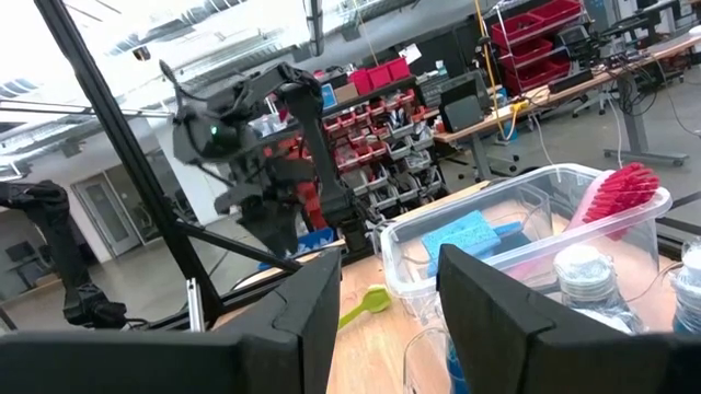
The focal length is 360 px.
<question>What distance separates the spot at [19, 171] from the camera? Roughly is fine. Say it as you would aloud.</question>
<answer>four hundred seventy-six centimetres</answer>
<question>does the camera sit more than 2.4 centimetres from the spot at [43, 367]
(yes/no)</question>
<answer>yes</answer>
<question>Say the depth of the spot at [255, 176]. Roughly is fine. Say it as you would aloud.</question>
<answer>fifty-two centimetres</answer>
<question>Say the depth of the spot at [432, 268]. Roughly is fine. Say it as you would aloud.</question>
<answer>forty-seven centimetres</answer>
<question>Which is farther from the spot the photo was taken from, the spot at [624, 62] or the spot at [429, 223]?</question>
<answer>the spot at [624, 62]</answer>
